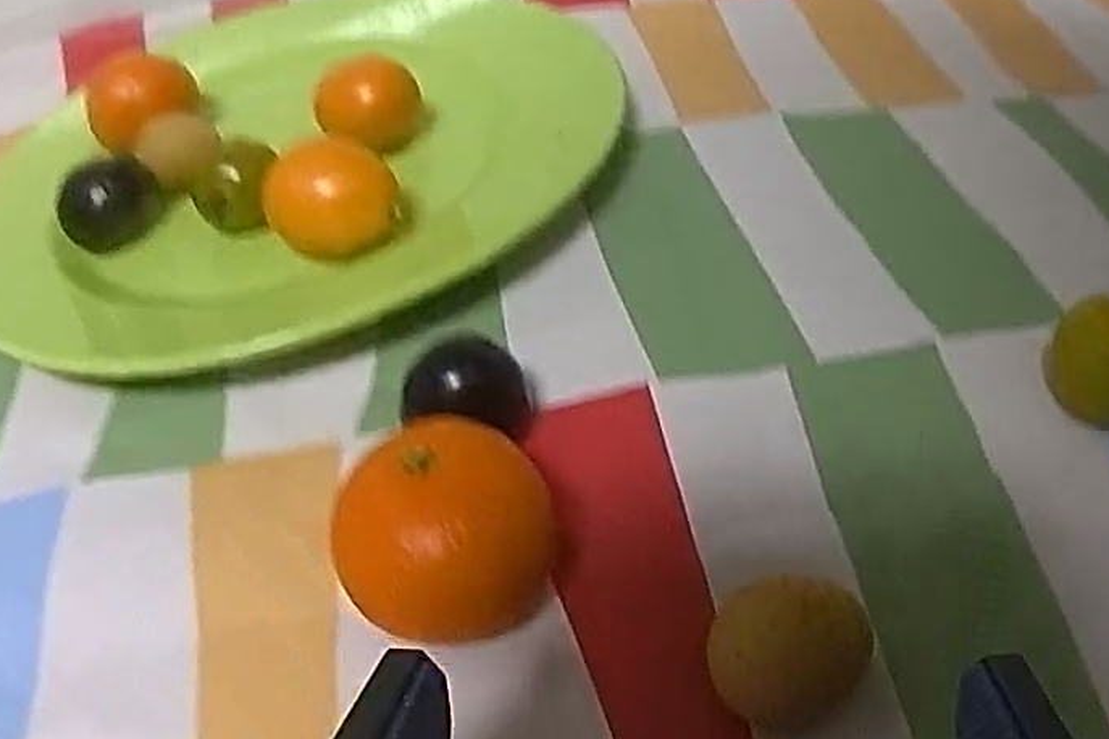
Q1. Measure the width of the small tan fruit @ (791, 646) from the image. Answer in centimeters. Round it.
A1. 3 centimeters

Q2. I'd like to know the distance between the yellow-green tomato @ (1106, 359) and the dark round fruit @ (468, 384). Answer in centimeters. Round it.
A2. 13 centimeters

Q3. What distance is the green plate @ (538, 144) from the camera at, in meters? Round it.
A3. 0.27 meters

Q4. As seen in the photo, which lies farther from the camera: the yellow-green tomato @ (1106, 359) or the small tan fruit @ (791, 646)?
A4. the yellow-green tomato

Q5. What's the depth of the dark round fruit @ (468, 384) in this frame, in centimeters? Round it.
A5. 19 centimeters

